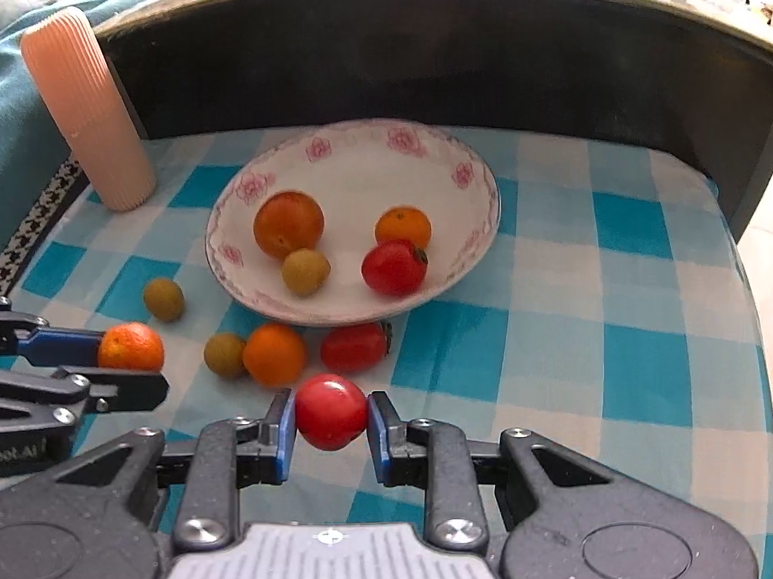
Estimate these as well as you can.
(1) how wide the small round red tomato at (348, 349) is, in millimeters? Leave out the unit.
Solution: 24
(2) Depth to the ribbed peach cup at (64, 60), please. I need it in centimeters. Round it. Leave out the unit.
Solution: 24
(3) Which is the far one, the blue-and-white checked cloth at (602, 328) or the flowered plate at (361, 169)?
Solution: flowered plate
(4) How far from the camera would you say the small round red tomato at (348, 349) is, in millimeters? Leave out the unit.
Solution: 221
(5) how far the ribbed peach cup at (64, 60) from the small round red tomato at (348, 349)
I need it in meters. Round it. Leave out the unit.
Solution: 0.29
